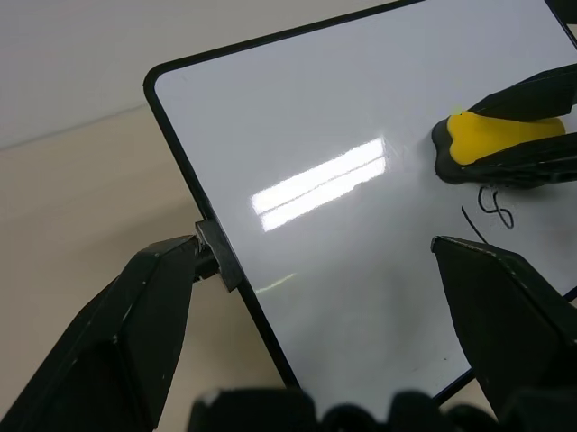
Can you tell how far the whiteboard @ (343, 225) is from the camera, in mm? 150
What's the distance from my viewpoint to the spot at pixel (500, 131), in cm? 17.4
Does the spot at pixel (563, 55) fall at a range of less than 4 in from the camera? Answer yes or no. No.
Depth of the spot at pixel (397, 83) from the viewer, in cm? 17.6
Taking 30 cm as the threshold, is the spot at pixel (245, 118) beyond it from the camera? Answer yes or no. No.
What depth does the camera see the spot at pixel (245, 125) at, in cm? 14.7
